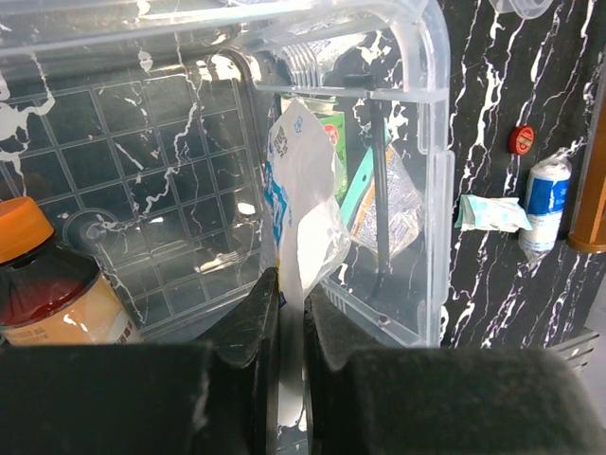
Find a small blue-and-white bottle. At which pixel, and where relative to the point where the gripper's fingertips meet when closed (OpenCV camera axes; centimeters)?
(546, 204), offset (24.1, -4.4, 20.1)

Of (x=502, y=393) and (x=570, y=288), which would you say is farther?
(x=570, y=288)

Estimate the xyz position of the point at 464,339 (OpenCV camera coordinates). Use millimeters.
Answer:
(186, 121, 408)

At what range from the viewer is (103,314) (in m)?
0.160

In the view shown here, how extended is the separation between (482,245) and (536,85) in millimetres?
150

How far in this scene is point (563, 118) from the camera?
1.189 ft

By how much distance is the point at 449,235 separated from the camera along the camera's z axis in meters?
0.132

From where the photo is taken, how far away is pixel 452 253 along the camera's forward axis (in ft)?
1.123

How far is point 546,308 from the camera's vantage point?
492 millimetres

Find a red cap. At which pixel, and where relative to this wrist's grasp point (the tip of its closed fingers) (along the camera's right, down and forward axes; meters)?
(523, 138), offset (0.203, -0.100, 0.177)

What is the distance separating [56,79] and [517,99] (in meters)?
0.338

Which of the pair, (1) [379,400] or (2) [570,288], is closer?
(1) [379,400]

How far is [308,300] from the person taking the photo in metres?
0.106

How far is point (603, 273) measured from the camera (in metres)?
0.556

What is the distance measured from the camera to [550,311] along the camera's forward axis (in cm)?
50.3

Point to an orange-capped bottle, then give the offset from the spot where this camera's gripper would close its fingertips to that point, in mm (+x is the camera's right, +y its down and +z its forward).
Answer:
(43, 276), offset (-99, -1, -4)

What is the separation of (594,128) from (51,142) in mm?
488

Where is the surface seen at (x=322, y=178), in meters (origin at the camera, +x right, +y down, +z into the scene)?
(0.008, -0.015, 0.111)

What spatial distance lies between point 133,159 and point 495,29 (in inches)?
10.82

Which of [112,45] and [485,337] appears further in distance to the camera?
[485,337]
